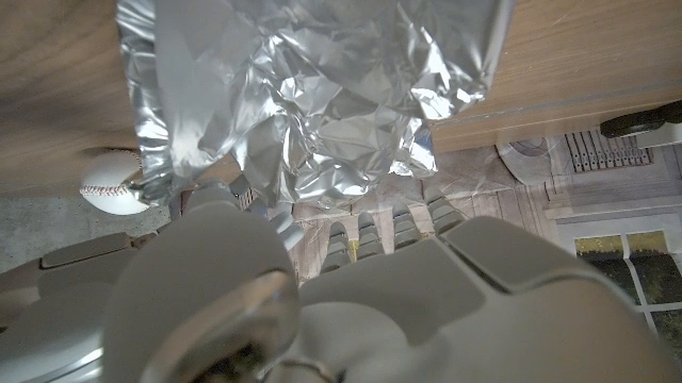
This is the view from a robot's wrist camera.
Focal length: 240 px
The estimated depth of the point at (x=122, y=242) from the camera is 182 millimeters.
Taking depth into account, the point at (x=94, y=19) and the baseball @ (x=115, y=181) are 216 millimeters apart.
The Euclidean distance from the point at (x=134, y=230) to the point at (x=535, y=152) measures 1112 millimeters.
